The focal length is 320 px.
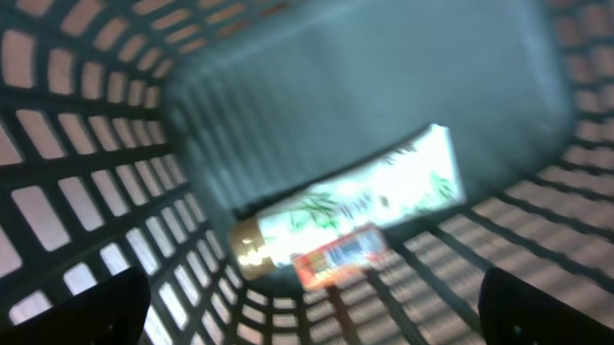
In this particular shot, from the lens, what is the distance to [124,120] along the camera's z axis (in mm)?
228

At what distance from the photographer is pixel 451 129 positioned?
0.952 ft

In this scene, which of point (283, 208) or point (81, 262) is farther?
point (283, 208)

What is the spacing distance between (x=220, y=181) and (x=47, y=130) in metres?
0.133

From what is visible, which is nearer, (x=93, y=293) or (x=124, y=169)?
(x=93, y=293)

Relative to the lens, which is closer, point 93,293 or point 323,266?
point 93,293

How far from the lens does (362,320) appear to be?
22.5 centimetres

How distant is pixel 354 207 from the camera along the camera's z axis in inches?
10.03

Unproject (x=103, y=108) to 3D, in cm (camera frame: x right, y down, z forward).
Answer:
(-13.5, -4.3, 20.9)

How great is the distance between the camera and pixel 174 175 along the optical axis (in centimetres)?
26.5

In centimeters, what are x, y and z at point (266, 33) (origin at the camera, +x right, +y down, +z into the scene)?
(-3.4, -11.7, 26.6)

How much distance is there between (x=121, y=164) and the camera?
0.700 feet

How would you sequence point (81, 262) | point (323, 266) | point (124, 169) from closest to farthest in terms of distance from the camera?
1. point (81, 262)
2. point (124, 169)
3. point (323, 266)

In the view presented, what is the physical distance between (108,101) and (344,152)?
18.5 centimetres

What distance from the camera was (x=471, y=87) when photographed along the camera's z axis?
0.955 ft

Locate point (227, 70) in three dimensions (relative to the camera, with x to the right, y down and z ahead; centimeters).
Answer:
(-6.8, -8.7, 26.9)

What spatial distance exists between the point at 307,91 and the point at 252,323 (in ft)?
0.653

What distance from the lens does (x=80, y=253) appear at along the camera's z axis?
0.160m

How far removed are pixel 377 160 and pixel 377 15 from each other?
0.127m

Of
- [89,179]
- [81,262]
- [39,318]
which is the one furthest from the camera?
[89,179]

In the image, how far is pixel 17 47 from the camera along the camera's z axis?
0.476 feet

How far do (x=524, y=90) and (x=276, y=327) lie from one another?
12.22 inches

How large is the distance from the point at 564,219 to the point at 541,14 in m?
0.189
